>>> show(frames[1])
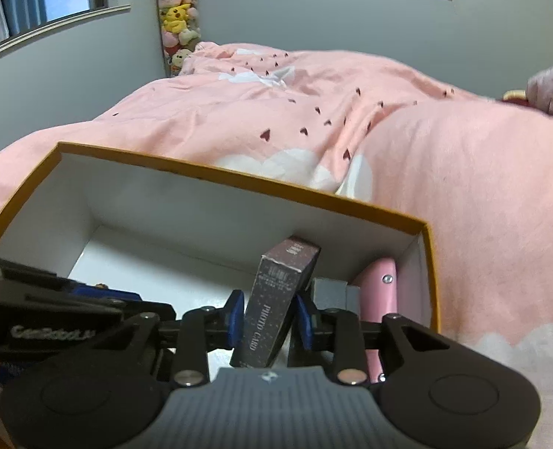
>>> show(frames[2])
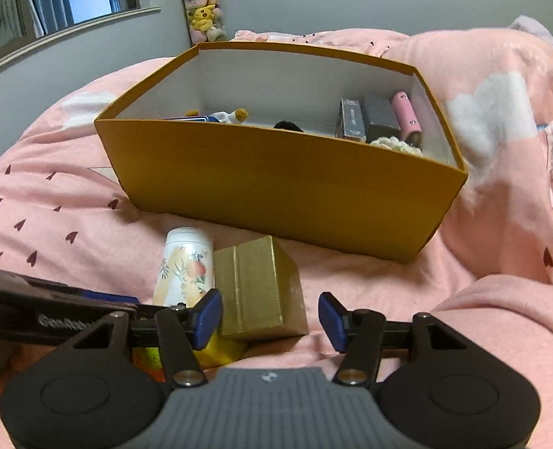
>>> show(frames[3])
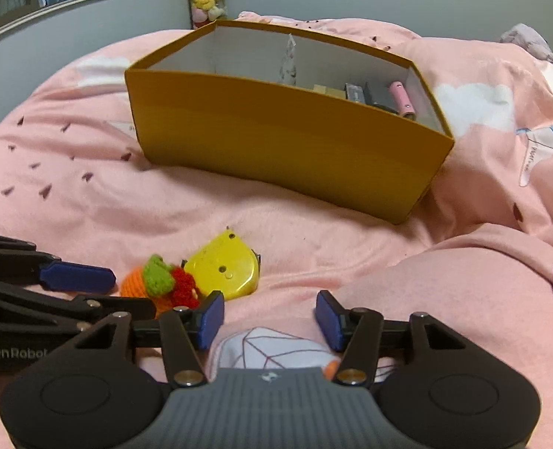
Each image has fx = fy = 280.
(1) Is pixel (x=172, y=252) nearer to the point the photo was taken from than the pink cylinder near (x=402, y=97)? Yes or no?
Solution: yes
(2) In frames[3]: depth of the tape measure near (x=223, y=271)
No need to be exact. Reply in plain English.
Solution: Looks like 0.20 metres.
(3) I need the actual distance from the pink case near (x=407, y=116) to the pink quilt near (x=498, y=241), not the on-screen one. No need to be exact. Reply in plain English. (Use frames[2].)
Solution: About 0.16 metres.
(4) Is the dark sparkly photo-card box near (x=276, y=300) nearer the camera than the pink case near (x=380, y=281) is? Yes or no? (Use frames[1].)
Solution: yes
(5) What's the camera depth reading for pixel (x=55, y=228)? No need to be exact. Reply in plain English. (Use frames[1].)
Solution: Roughly 0.19 metres.
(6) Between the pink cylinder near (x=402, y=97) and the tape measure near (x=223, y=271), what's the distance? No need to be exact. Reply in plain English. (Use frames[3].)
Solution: About 0.29 metres.
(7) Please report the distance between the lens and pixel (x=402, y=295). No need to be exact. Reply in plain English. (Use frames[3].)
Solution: About 0.13 metres from the camera.
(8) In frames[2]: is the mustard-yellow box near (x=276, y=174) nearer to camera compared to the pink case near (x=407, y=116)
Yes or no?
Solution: yes
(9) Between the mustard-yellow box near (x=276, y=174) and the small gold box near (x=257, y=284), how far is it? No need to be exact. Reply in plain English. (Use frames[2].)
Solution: About 0.08 metres apart.
